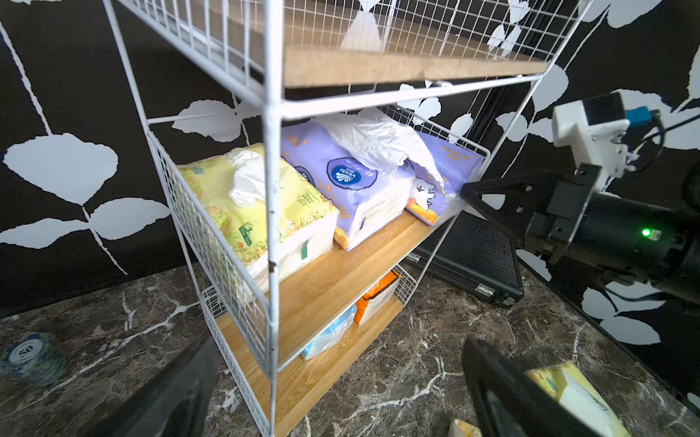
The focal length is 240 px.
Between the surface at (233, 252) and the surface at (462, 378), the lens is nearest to the surface at (233, 252).
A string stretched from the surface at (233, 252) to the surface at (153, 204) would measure 36.0 cm.
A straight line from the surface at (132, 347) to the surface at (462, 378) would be 52.0 cm long.
